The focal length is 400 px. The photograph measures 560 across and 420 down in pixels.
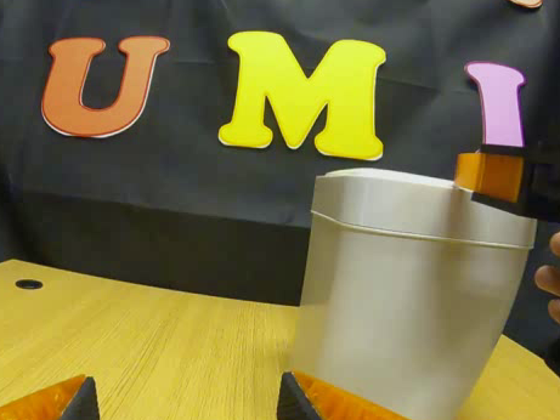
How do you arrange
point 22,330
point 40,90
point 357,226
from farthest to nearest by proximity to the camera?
point 40,90
point 22,330
point 357,226

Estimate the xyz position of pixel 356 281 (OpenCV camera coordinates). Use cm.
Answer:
(6.2, 6.2, 29.9)

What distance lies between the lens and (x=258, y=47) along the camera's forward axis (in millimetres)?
771

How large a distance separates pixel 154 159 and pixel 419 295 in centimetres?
62.8

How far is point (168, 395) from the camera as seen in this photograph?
13.76 inches

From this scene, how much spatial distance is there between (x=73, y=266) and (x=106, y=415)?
1.789 feet

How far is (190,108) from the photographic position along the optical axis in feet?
2.516

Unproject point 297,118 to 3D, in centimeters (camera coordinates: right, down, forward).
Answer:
(4.0, -21.3, 78.1)

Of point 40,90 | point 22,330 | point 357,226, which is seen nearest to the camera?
point 357,226

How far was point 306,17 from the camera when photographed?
2.552ft

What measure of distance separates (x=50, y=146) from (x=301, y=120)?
55.0cm

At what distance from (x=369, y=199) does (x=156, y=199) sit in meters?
0.573

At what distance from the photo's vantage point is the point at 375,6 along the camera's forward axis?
786 millimetres

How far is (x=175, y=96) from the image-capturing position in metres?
0.765

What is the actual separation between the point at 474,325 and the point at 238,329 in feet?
1.214

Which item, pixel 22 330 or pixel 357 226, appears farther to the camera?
pixel 22 330

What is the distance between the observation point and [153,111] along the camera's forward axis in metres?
0.760

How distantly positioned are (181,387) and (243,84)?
65.6 cm

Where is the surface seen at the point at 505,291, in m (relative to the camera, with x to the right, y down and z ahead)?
(0.207, 0.078, 0.298)

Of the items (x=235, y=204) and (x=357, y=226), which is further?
(x=235, y=204)

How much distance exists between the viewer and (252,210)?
2.552ft

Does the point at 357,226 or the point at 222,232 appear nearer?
the point at 357,226

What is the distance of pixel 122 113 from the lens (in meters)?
0.761
